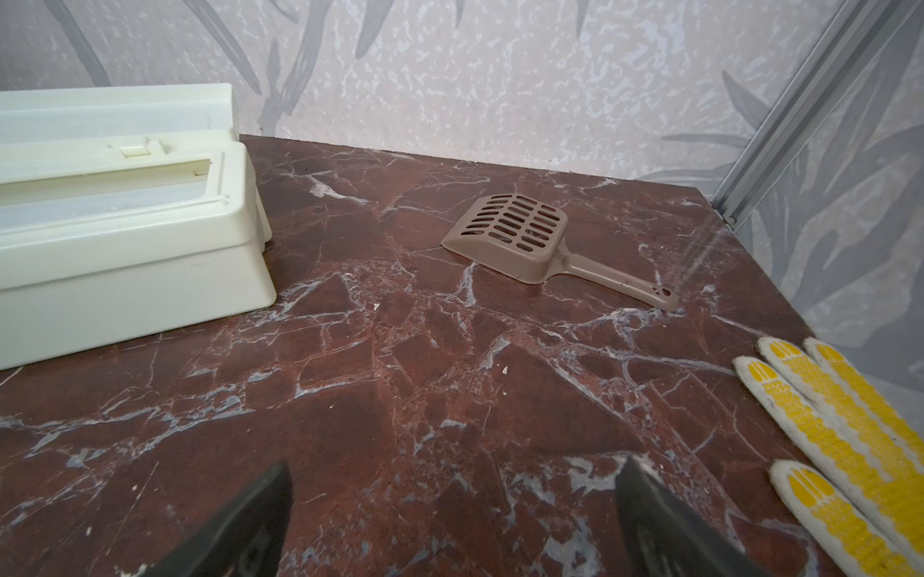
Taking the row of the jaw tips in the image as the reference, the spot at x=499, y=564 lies below it.
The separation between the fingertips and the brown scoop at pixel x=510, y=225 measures 22.4 cm.
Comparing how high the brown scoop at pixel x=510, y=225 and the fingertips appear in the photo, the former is higher.
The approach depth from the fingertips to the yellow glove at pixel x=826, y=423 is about 8.3 cm.
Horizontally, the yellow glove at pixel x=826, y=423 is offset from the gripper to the right.
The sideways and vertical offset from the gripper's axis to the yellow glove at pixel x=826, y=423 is 22.9 cm right and 6.9 cm down.
